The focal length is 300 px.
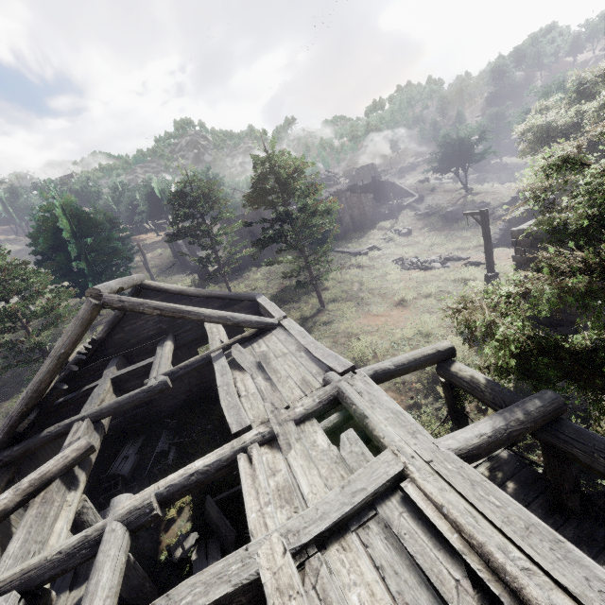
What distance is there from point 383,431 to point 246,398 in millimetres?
3437

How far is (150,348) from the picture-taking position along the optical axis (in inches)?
523

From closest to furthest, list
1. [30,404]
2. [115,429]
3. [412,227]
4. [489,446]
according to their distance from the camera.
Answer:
[489,446]
[30,404]
[115,429]
[412,227]

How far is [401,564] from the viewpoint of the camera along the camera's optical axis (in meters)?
3.32

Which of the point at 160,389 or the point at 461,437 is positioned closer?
the point at 461,437

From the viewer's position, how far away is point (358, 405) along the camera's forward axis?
5406mm

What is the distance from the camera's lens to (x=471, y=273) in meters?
19.8

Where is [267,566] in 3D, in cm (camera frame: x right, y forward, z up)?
(-42, 359, -313)

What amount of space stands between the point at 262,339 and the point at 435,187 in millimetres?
55389

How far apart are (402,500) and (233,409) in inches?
152

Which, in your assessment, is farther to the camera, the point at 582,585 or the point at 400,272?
the point at 400,272

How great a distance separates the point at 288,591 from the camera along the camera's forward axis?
329 centimetres

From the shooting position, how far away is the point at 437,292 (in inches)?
750

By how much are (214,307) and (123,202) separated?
72458 millimetres

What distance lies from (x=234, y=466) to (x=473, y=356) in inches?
427

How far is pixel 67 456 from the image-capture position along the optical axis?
6621 mm

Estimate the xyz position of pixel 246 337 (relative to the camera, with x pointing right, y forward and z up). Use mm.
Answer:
(-1904, 10242, -1200)

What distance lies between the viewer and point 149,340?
1336 centimetres

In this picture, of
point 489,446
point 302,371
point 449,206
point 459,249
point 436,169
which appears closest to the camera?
point 489,446

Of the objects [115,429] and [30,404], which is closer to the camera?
[30,404]

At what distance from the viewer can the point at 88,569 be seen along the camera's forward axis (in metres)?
7.65

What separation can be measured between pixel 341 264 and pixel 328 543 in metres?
27.8

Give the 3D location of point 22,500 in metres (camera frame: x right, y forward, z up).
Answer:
(-5.53, 5.97, -3.91)
